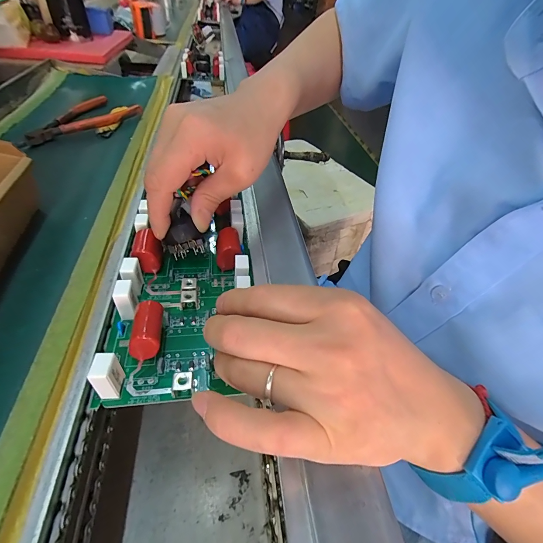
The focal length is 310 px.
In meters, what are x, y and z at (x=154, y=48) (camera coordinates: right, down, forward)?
(-0.312, -0.594, 0.817)

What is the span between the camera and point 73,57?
0.57 meters

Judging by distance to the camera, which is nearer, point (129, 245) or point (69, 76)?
point (129, 245)

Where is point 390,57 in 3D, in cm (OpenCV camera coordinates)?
(9.6, -17.4, 25.0)

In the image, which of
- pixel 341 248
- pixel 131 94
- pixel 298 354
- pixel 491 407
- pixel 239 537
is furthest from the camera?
pixel 341 248

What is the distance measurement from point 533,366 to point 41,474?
0.24m

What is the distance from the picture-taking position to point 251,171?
0.21 meters

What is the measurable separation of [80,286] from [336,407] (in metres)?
0.17

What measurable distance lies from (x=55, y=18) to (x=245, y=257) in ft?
2.47

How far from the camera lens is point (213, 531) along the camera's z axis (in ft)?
0.68

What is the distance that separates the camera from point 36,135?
13.79 inches

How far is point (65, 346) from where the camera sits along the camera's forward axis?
167 mm

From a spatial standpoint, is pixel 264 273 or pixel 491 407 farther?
pixel 264 273

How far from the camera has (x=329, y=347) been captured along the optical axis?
0.404ft

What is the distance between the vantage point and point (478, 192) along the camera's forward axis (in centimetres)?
17.3

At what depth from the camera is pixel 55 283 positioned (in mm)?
204

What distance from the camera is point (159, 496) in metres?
0.22

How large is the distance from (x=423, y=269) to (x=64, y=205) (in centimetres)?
30.1

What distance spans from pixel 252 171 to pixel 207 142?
0.04 meters

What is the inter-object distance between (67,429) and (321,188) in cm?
79.2

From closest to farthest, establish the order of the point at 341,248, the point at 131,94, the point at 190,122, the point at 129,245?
the point at 190,122
the point at 129,245
the point at 131,94
the point at 341,248

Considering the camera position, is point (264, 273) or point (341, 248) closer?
point (264, 273)

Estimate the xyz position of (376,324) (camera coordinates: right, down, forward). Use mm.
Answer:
(45, 23, 131)
